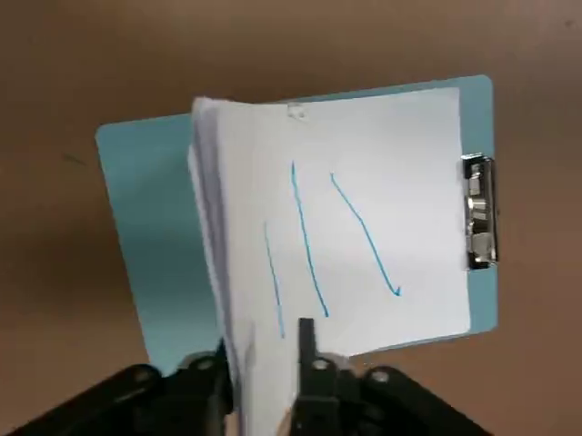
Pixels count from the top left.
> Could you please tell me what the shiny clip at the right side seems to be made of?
Shiny metal
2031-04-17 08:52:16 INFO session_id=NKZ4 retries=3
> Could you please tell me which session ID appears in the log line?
NKZ4
> For alignment with the flat light blue clipboard near (149,210), would you move the gripper left or right?
Left, that's it.
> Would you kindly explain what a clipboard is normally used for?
It is used to hold sheets in place and give a firm surface for writing.
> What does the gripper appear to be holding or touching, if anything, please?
The gripper appears to be holding the edge of the white paper.
